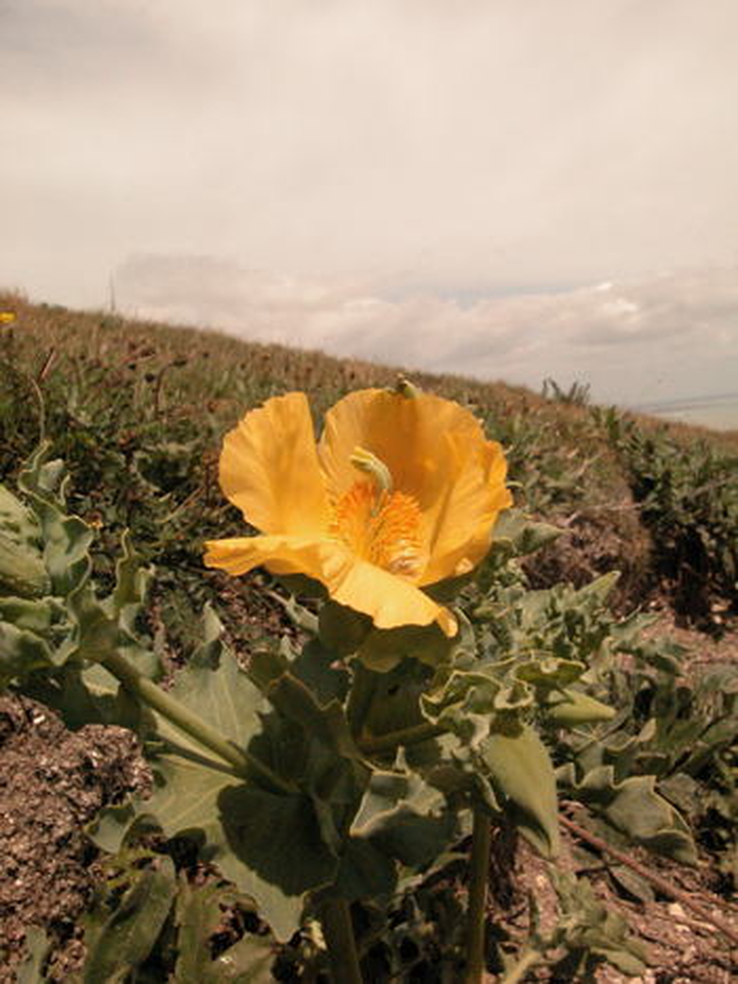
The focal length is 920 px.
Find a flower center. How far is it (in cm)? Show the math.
Position in the image: (380, 527)
Opposite edges: (340, 498), (420, 561)
Apparent size = sqrt((420 - 340)^2 + (561 - 498)^2) = 102 px
Physical size ≈ 2.6 cm
Depth = focal length * physical size / apparent size = 920 * 2.6 / 102 = 23.5 cm
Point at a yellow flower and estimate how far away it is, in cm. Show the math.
Position in the image: (365, 500)
Opposite edges: (222, 485), (507, 506)
Apparent size = sqrt((507 - 222)^2 + (506 - 485)^2) = 286 px
Physical size ≈ 7.0 cm
Depth = focal length * physical size / apparent size = 920 * 7.0 / 286 = 22.5 cm
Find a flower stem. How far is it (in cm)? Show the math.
Position in the image: (195, 725)
Opposite edges: (102, 660), (292, 793)
Apparent size = sqrt((292 - 102)^2 + (793 - 660)^2) = 232 px
Physical size ≈ 5.3 cm
Depth = focal length * physical size / apparent size = 920 * 5.3 / 232 = 21.0 cm
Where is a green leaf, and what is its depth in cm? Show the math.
Position in the image: (241, 808)
Opposite edges: (207, 614), (287, 938)
Apparent size = sqrt((287 - 207)^2 + (938 - 614)^2) = 334 px
Physical size ≈ 8.2 cm
Depth = focal length * physical size / apparent size = 920 * 8.2 / 334 = 22.6 cm
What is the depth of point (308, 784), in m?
0.226
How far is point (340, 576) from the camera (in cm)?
20.0
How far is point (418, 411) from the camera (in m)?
0.234
